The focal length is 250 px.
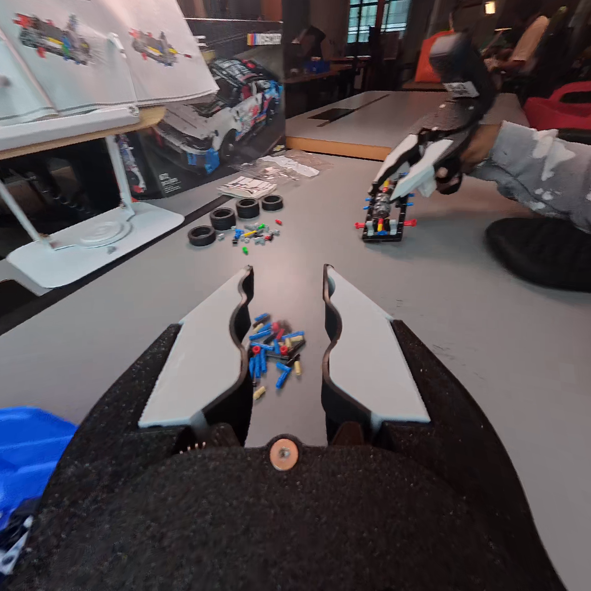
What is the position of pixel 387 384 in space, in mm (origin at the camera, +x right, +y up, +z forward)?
(26, -26, 71)

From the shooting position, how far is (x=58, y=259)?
371 mm

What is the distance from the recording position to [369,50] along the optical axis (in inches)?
139.87

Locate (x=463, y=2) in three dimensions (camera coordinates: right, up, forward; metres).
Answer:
(2.286, 3.996, 3.376)

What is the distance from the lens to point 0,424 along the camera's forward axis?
0.363 feet

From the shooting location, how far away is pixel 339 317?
0.098 m

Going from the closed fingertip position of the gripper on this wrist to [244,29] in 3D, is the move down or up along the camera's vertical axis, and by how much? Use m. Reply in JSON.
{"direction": "up", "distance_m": 0.513}

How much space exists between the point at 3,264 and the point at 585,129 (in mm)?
1256

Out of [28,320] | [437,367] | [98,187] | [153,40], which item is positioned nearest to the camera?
[437,367]

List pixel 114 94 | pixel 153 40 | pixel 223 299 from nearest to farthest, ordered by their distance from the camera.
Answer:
1. pixel 223 299
2. pixel 114 94
3. pixel 153 40

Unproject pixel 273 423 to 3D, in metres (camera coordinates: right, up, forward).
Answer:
(-0.018, -0.104, 0.201)

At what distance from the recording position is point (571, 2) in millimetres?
3051

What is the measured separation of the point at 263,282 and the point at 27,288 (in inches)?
12.38

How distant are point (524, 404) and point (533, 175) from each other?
0.337 m

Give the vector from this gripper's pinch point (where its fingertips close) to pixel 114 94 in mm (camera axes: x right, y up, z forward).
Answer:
(-240, 253, 177)

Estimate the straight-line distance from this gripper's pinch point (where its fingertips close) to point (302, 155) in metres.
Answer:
0.624

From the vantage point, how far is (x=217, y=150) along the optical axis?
56.4cm

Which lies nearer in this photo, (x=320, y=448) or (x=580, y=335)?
(x=320, y=448)

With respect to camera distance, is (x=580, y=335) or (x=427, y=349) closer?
(x=427, y=349)

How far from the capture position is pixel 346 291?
0.367 ft

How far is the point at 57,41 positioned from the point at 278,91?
446 millimetres

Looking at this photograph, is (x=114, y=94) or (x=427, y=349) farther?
(x=114, y=94)

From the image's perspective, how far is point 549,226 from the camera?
1.188ft

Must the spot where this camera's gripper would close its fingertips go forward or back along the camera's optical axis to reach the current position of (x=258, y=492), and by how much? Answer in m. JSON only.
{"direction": "back", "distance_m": 0.107}

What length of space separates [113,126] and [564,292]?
0.609 metres

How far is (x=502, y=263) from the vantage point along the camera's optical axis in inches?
13.14

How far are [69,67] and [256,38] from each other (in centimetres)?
39.4
